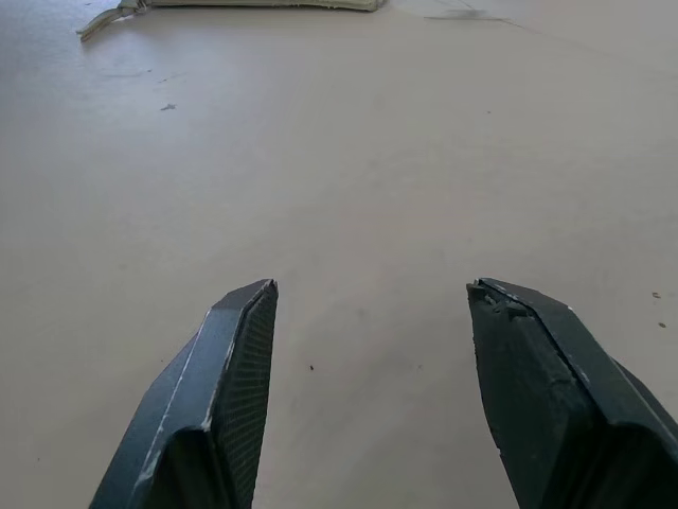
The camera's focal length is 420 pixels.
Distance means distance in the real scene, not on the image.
1. Between the point at [522, 296] and the point at [180, 205], what's the distance? Roughly is fine.
6 inches
2. Camera-to-point at [522, 296] range? Roughly is fine.
3 inches
3. How far apart, point to point, are the point at [510, 360] and the point at [245, 168]? Roughly is fine.
6 inches
4. Let me check the distance from the point at [251, 340] to the point at [131, 126]. Roughly is fine.
8 inches
5. The point at [180, 205] — depth? Roughly is fine.
7 inches
6. From where this photo was taken, how far away is the point at [400, 371]? Roughly is fine.
5 inches
